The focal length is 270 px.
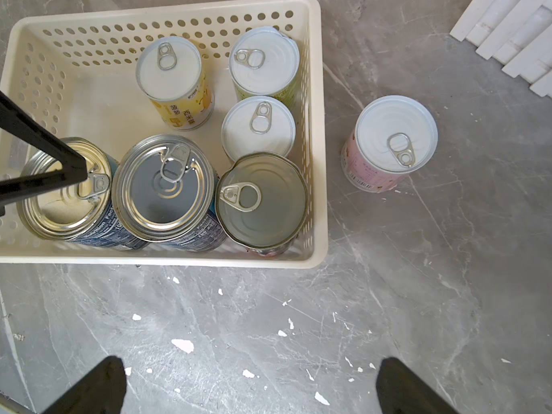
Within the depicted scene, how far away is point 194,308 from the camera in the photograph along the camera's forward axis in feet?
0.975

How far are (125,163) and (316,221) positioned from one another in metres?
0.170

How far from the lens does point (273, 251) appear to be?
246 millimetres

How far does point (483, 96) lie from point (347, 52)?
0.541 ft

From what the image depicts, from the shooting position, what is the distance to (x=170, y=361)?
11.20 inches

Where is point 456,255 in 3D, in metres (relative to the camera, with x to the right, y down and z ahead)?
(0.190, 0.049, 0.316)

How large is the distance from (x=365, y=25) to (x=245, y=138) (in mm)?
238

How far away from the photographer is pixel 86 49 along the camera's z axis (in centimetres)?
32.0

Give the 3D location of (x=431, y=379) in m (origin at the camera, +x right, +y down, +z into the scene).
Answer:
(0.155, 0.163, 0.289)

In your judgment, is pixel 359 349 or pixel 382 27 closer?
pixel 359 349

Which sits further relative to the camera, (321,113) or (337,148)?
(337,148)

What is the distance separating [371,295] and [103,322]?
1.003 ft

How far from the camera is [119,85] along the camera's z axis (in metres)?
0.354

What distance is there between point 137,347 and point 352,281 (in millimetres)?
251

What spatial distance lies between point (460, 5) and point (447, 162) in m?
0.206

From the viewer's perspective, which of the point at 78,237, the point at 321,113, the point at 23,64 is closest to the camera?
the point at 78,237

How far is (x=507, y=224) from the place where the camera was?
1.064 feet

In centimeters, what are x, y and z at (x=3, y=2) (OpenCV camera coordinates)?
(-42.7, -29.9, 38.3)

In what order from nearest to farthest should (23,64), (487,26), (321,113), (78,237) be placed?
(78,237) < (321,113) < (23,64) < (487,26)

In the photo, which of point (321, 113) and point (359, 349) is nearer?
point (321, 113)

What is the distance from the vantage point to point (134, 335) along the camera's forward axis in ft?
0.947

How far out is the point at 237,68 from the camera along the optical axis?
0.967 feet

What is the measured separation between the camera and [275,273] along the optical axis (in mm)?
307
